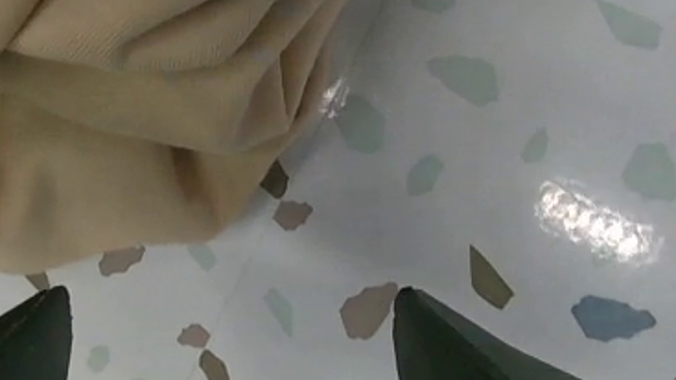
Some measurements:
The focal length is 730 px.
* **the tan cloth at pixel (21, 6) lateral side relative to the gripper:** left
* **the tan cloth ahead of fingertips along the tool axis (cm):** 1.6
